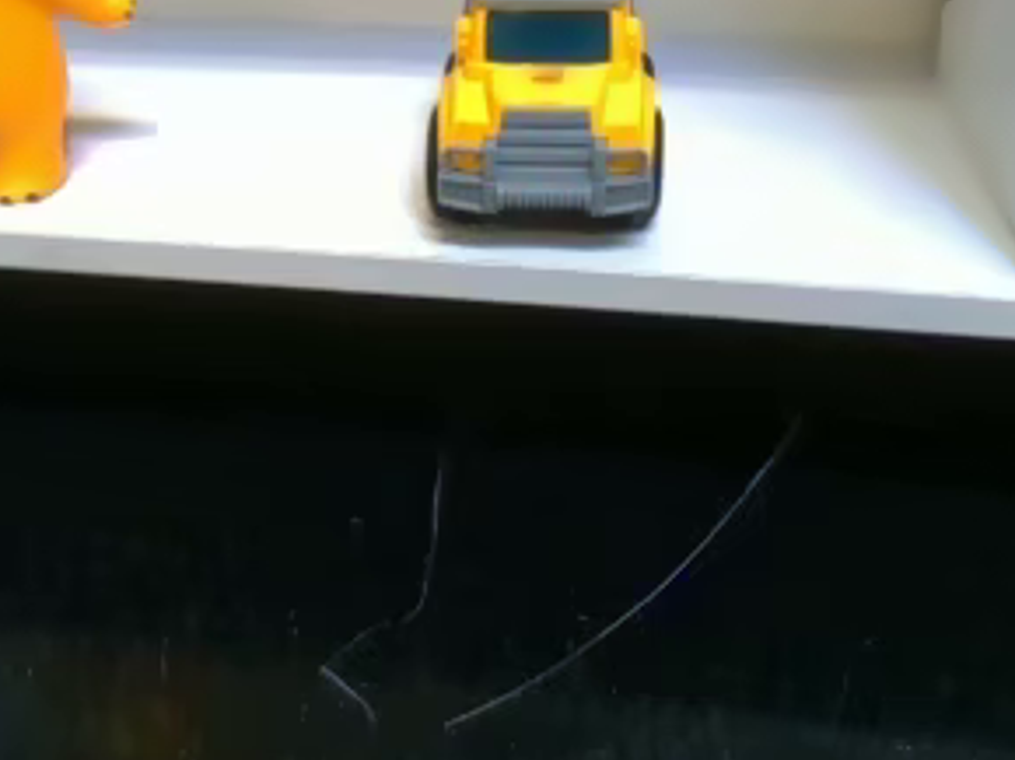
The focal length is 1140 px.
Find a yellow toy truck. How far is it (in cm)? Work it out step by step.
Position in the image: (544, 145)
Endpoints: (446, 68), (652, 68)
Apparent size = 652 − 446 = 206 px
Actual size ≈ 5.3 cm
Depth = focal length × actual size ÷ apparent size = 1140 × 5.3 ÷ 206 = 29.3 cm
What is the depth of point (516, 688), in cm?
29.4
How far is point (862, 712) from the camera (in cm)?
28.5
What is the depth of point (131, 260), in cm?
31.5
